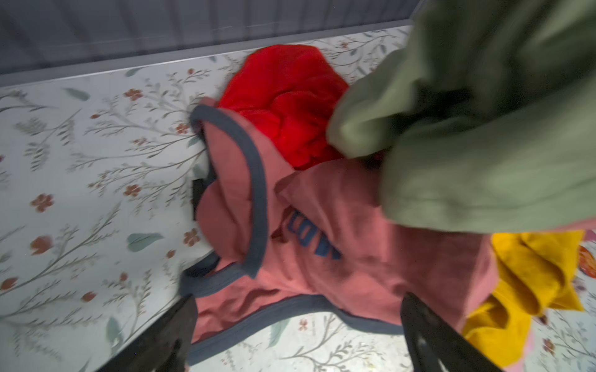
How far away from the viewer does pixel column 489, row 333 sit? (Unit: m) 0.198
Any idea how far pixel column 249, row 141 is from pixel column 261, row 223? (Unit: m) 0.085
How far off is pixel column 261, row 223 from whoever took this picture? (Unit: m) 0.198
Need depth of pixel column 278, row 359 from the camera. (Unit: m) 0.205
